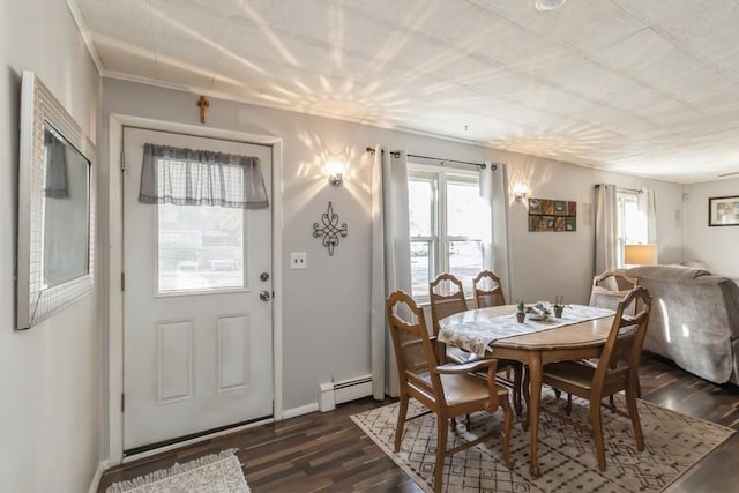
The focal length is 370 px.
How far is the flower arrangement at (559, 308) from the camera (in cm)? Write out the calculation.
Edges: (559, 295), (559, 318)
Physical size ≈ 17.1 cm
Size in the image = 318 - 295 = 23 px
Distance = focal length * physical size / size in the image = 370 * 17.1 / 23 = 275.1 cm
